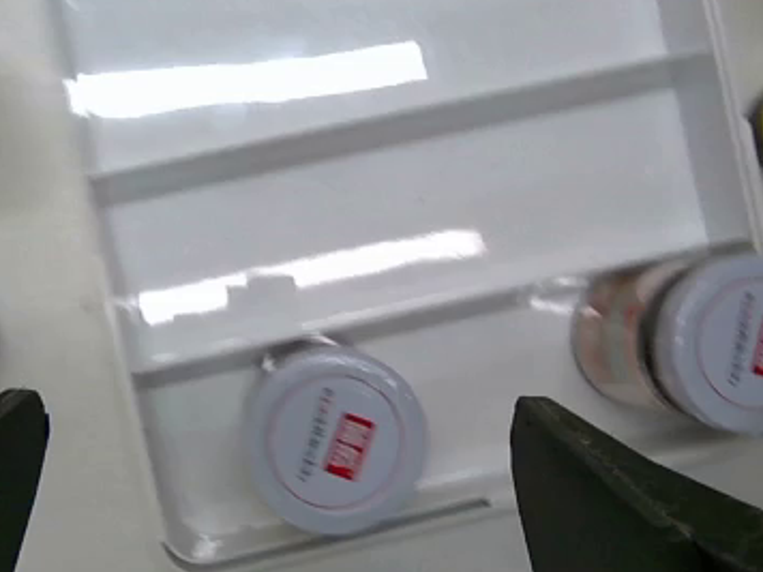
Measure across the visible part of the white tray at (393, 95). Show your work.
Real size: about 27.2 cm
Edges: (106, 249), (738, 121)
Size in pixels = sqrt((738 - 106)^2 + (249 - 121)^2) = 645 px
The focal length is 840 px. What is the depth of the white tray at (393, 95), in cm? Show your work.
Depth = focal length * real size / size in pixels = 840 * 27.2 / 645 = 35.4 cm
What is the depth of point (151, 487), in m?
0.356
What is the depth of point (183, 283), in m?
0.367
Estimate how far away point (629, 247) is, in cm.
37.9
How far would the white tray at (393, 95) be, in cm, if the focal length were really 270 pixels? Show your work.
Depth = focal length * real size / size in pixels = 270 * 27.2 / 645 = 11.4 cm
